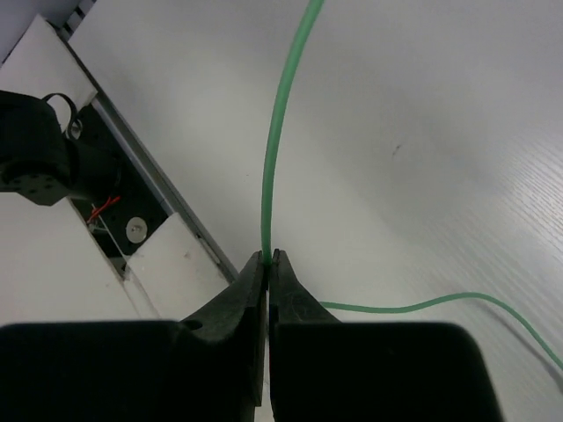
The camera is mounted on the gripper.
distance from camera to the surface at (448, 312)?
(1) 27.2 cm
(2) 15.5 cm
1
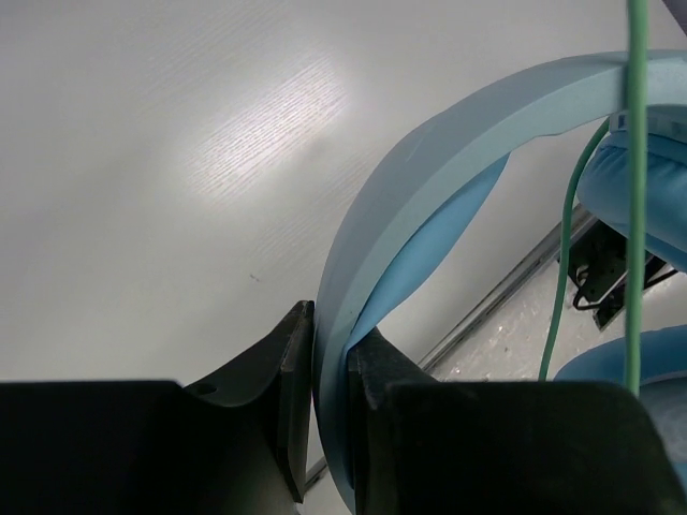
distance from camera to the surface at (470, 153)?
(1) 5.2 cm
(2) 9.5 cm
2
